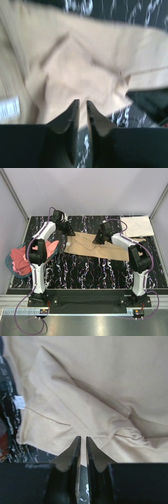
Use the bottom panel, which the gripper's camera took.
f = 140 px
What is the depth value of the creased tan t-shirt @ (122, 378), in cm?
Answer: 16.7 cm
What is the depth value of the spot at (11, 427), in cm?
Answer: 37.7 cm
What is the depth value of the spot at (109, 411), in cm?
Answer: 18.5 cm
What is the depth value of the spot at (72, 355), in cm?
Answer: 19.5 cm
What is the depth value of the spot at (121, 425), in cm?
Answer: 17.4 cm
What is the depth value of the spot at (76, 365), in cm?
Answer: 19.7 cm
Now determine: the spot at (166, 437) or the spot at (96, 386), which is farther from the camera?
Answer: the spot at (96, 386)
Give the 3D distance separating the spot at (109, 411) and the creased tan t-shirt @ (122, 378). I need it in cm.
Answer: 4.6 cm
